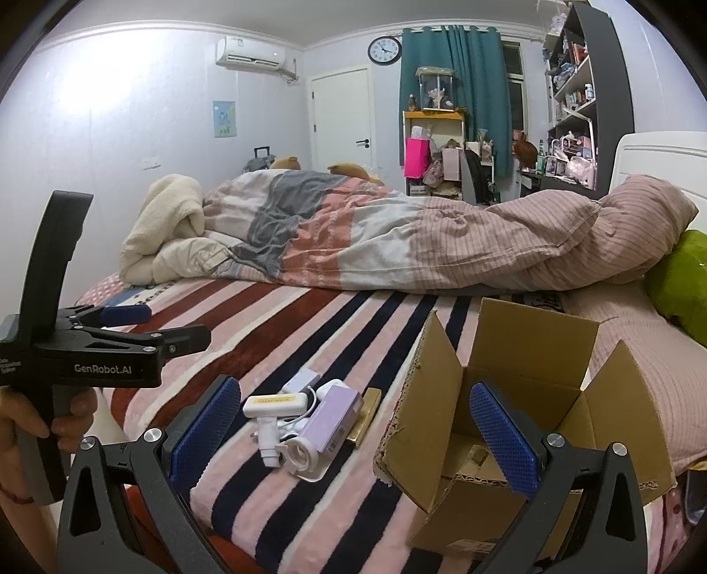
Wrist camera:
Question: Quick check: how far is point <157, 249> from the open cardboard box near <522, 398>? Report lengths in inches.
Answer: About 36.4 inches

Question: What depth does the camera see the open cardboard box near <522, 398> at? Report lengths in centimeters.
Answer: About 22.5 centimeters

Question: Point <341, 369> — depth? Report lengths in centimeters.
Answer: About 39.8 centimeters

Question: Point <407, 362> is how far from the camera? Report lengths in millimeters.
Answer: About 407 millimeters

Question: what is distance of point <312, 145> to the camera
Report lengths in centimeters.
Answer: About 315.3 centimeters

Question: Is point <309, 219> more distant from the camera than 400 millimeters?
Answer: Yes

